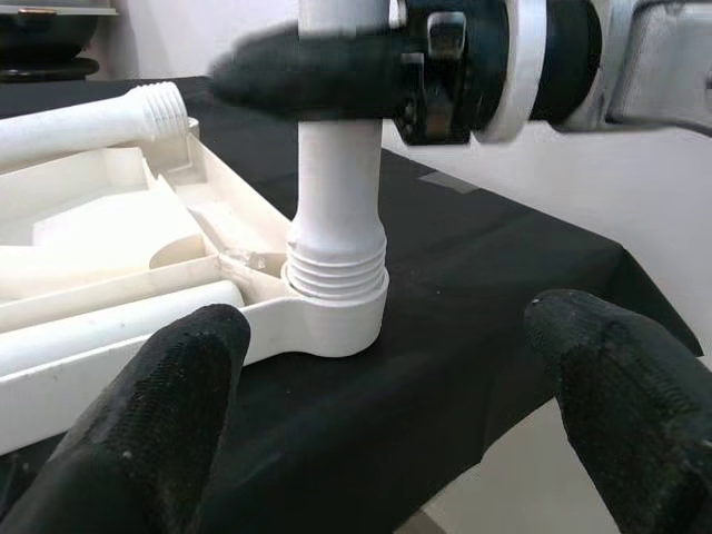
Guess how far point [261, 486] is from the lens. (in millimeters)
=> 166 millimeters
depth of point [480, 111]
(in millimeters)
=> 154 millimeters
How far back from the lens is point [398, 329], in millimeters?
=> 242 millimeters
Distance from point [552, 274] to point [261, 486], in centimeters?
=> 23.8 centimeters
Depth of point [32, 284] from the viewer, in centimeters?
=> 22.7 centimeters
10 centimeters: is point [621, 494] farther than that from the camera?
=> no
